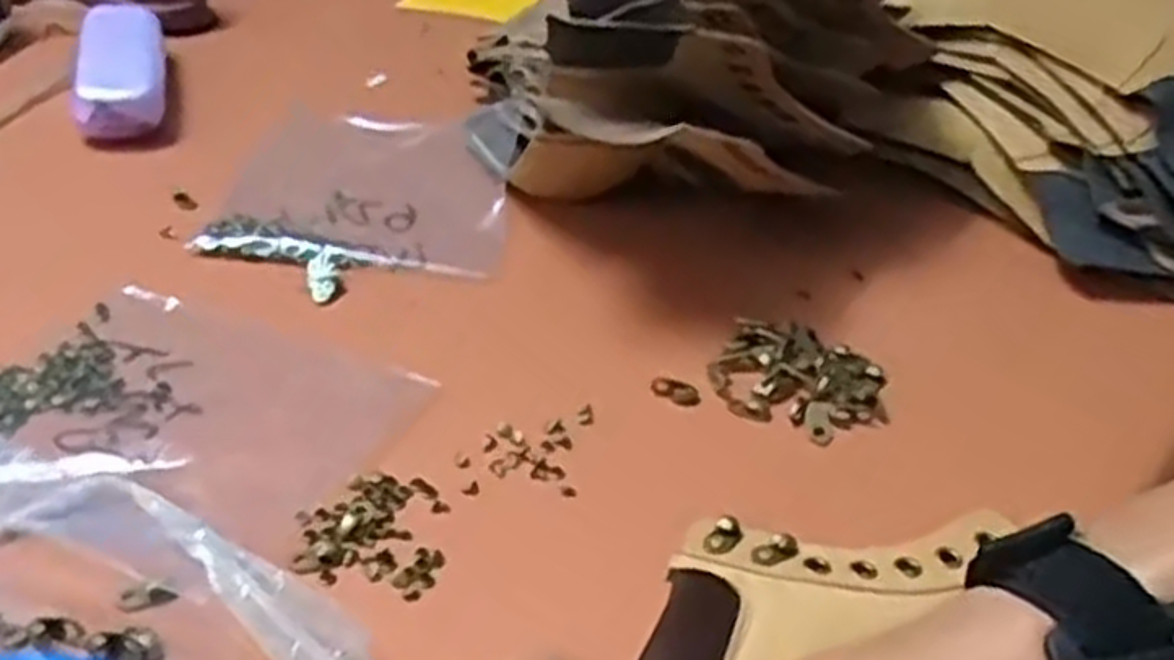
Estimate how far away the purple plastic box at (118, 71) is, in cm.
67.5
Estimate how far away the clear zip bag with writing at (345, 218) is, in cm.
60.7
